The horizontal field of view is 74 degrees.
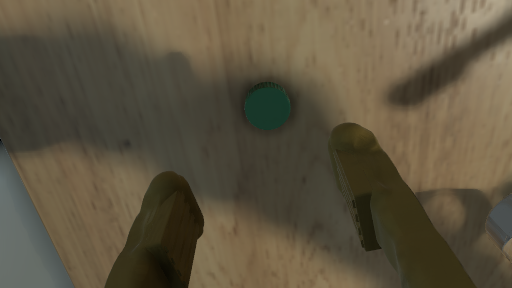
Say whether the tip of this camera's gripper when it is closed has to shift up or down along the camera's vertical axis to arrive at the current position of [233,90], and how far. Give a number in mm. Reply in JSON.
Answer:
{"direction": "up", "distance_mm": 52}

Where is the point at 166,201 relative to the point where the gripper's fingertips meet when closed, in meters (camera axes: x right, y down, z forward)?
(-0.034, 0.005, -0.014)

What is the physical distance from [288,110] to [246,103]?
0.029 m

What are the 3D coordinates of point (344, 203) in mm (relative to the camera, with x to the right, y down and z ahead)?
(72, 49, 281)

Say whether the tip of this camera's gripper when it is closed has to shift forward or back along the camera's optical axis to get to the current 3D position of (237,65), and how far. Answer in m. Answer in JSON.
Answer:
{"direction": "forward", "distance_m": 0.096}

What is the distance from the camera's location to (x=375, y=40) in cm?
22.4

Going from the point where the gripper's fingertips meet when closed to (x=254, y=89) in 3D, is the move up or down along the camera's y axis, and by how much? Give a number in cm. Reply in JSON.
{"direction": "up", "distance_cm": 5.1}

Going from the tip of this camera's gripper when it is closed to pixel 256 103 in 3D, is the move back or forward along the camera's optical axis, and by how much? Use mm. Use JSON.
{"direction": "forward", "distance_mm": 93}

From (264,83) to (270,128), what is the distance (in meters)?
0.031

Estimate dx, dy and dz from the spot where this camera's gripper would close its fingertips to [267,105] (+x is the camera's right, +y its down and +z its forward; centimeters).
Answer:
(0.5, -4.1, 9.4)

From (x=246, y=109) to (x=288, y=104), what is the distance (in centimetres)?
2.8

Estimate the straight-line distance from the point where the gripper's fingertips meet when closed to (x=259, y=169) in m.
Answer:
0.132

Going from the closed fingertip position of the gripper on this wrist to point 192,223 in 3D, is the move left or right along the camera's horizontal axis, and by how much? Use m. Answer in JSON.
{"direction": "left", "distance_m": 0.026}

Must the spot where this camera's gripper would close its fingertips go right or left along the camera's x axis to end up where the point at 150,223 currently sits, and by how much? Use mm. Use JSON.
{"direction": "left", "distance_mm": 37}

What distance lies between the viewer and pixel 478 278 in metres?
0.318

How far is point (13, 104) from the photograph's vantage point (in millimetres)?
243

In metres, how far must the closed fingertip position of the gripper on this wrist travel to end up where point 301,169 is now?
0.136

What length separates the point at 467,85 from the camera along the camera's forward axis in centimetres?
23.7

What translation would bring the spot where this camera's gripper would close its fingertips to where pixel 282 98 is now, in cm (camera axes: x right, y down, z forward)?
(1.5, -4.5, 9.2)

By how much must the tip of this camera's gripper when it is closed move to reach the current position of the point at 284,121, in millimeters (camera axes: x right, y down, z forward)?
(17, -30, 99)
